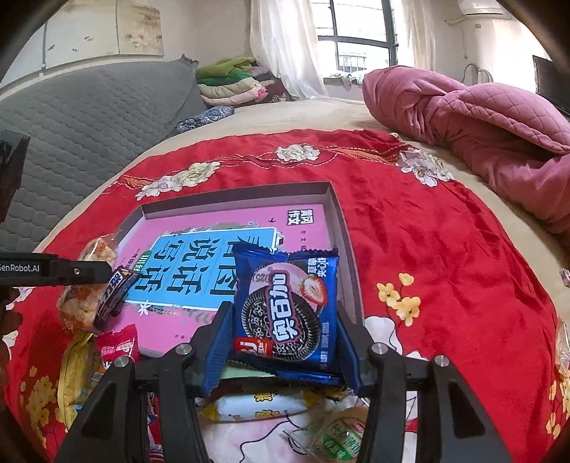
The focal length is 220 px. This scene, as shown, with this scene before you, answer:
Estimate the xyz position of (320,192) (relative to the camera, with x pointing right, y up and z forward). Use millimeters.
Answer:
(46, 51, 281)

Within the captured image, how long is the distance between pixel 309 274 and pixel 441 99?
69.4cm

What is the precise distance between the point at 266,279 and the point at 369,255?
0.131 metres

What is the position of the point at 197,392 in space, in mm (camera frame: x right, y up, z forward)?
(-29, -53, 55)

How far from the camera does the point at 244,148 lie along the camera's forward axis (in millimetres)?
514

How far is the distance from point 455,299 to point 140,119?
128.7 cm

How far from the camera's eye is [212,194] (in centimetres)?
29.5

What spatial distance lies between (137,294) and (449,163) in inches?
26.77

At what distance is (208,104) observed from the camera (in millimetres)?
1553

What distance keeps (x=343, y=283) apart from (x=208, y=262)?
0.451 feet

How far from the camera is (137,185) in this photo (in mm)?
460

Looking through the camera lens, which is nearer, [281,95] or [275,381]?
[275,381]

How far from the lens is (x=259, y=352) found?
0.093 metres

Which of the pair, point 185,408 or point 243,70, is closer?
point 185,408

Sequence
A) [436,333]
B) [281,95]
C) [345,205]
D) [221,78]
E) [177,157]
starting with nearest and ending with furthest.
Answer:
1. [436,333]
2. [345,205]
3. [177,157]
4. [221,78]
5. [281,95]

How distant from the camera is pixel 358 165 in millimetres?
362

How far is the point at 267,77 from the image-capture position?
1972 mm

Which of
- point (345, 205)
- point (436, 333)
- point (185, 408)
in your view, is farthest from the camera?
point (345, 205)

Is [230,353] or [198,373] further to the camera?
[230,353]

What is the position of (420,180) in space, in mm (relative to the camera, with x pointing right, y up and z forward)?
(243, 97, 334)

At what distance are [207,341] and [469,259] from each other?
264 millimetres

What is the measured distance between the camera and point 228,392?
0.343 ft

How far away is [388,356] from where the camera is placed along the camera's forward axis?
64 millimetres
